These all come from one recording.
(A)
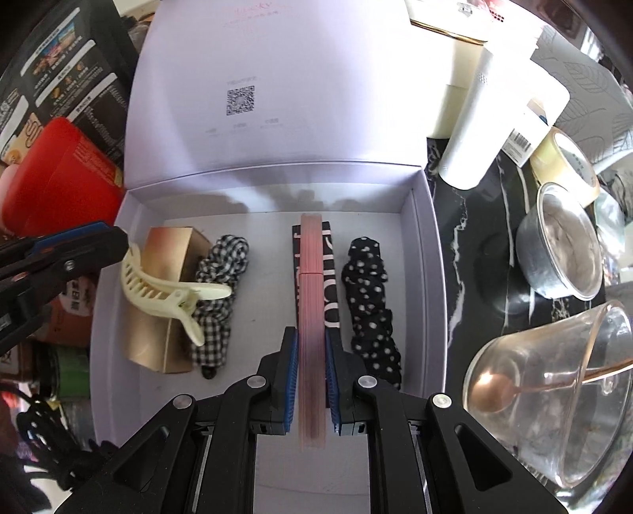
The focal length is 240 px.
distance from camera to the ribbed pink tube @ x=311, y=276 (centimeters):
13.2
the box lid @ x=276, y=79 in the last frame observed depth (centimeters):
11.4
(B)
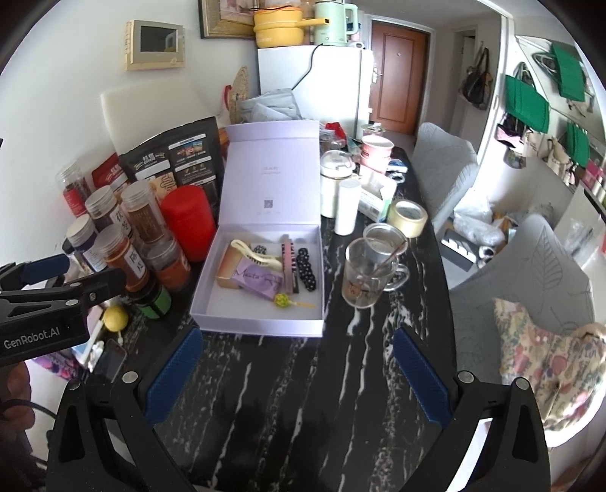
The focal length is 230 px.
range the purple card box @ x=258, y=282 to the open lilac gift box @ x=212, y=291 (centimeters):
10.4
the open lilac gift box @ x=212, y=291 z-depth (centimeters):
44.4
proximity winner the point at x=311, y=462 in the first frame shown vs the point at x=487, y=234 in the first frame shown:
point at x=311, y=462 in the first frame shown
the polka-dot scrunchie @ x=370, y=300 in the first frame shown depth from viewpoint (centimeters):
13.7
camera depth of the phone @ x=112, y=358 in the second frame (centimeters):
32.9
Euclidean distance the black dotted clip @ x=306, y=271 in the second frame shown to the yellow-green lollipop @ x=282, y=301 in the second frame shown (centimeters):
8.1
